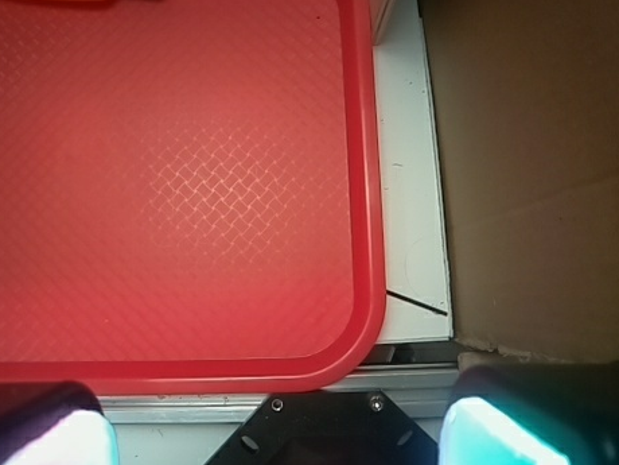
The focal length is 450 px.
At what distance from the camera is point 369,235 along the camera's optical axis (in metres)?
0.291

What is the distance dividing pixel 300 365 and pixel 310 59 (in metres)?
0.208

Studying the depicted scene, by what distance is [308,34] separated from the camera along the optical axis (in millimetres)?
315

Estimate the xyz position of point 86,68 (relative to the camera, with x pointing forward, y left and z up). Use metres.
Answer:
(0.299, 0.157, 0.117)

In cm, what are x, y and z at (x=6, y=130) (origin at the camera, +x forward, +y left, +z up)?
(28.9, 21.3, 7.4)

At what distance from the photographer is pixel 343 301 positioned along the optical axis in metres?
0.295

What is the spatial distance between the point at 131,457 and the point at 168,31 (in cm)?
29.6

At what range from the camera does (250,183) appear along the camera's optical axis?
0.299m

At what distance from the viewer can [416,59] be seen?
0.326m

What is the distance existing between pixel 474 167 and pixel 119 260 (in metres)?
0.230

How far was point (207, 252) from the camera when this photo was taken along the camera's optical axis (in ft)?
0.956

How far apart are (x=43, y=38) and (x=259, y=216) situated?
0.205m

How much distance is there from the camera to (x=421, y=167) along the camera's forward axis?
12.52 inches

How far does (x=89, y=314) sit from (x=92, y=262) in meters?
0.035

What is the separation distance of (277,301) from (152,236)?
0.094 metres

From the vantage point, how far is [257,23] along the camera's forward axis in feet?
1.028

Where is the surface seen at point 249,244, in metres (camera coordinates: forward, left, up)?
(0.294, 0.039, -0.008)

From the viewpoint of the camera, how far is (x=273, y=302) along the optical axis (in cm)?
29.1
